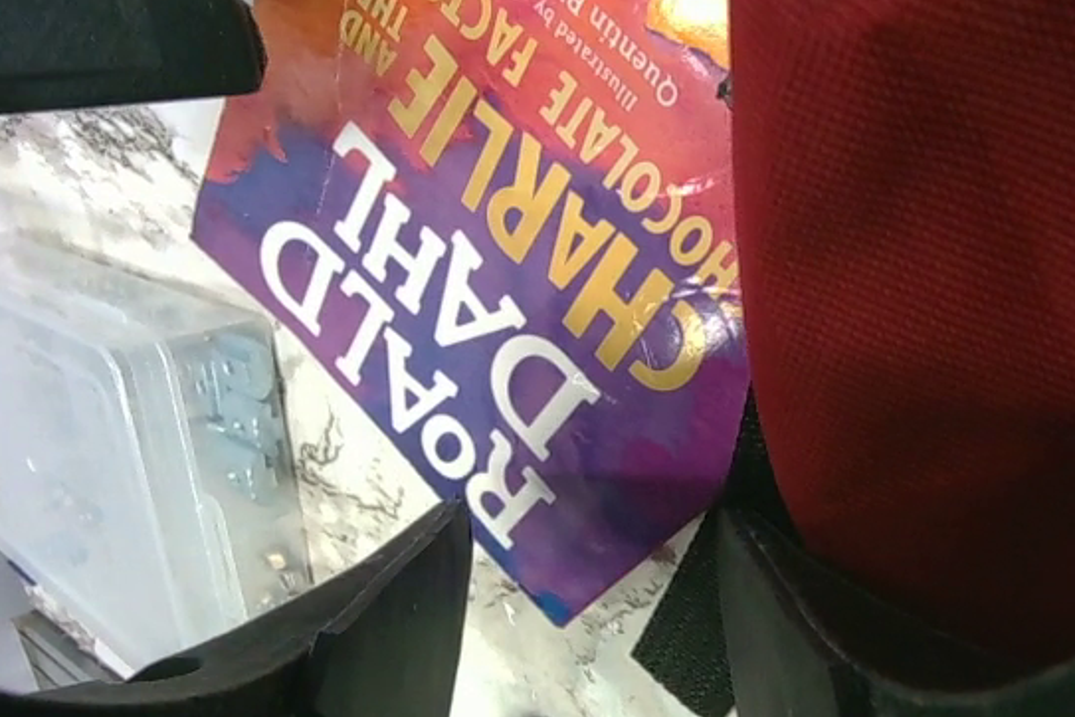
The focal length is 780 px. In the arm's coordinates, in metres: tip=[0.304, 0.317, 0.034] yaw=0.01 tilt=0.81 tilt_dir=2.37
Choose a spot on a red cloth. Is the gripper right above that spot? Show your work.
Red cloth: pixel (992, 129)
Where the gripper would land: (612, 507)
Error right in the image: about 0.068 m
Error up in the image: about 0.068 m
Image right, in the arm's axes = (cos(yaw), sin(yaw)) = (cos(0.01), sin(0.01)) = (1.000, 0.010)
Image up, in the arm's axes = (-sin(yaw), cos(yaw)) = (-0.010, 1.000)
Move = error right * image right + error up * image up = 0.068 * (1.000, 0.010) + 0.068 * (-0.010, 1.000) = (0.067, 0.069) m
Goal = tip + move = (0.304, 0.317) + (0.067, 0.069) = (0.371, 0.386) m
Length of the move = sqrt(0.067^2 + 0.069^2) = 0.096 m
Lined up (within 0.02 m)? 0.096 >= 0.02, so no
